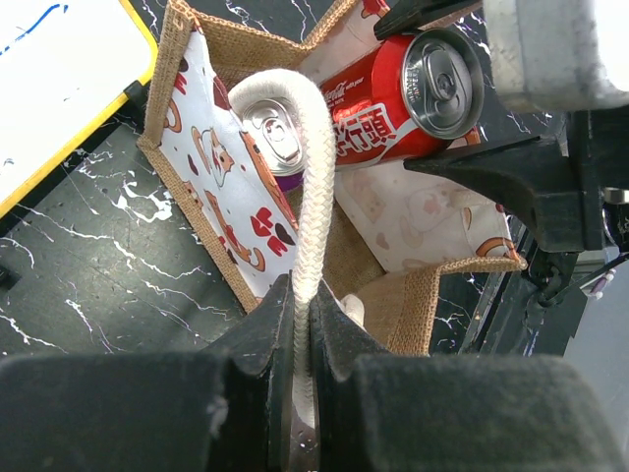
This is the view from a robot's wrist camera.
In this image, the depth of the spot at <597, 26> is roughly 0.054 meters.
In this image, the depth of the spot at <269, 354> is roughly 0.077 meters.
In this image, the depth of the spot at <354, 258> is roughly 0.354 meters.
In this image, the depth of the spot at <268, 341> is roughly 0.085 meters.
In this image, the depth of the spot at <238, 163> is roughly 0.185 meters.
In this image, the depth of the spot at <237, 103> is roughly 0.167 meters.
